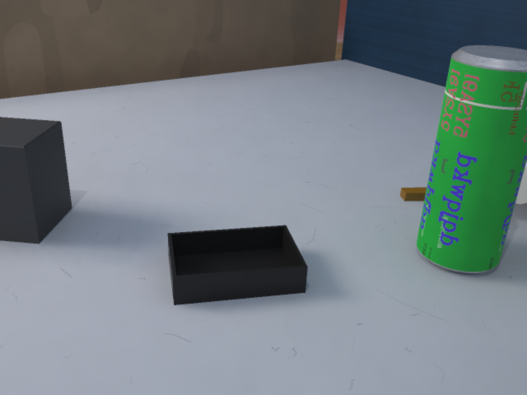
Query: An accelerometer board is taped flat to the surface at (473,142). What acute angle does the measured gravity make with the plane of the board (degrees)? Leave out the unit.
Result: 0
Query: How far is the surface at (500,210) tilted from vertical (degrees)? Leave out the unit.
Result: 0
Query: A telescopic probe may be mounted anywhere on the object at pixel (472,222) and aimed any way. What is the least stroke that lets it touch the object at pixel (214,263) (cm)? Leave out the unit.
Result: 8.5
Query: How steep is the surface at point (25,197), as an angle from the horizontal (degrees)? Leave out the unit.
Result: 90
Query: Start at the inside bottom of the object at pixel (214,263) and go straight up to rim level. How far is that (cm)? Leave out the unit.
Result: 1.6
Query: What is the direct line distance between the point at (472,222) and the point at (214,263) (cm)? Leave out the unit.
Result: 15.8
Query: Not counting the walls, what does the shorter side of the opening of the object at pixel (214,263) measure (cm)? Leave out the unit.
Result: 4.6
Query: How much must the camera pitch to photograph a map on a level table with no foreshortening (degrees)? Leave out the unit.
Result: 64
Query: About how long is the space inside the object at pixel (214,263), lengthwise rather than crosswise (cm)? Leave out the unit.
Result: 7.2
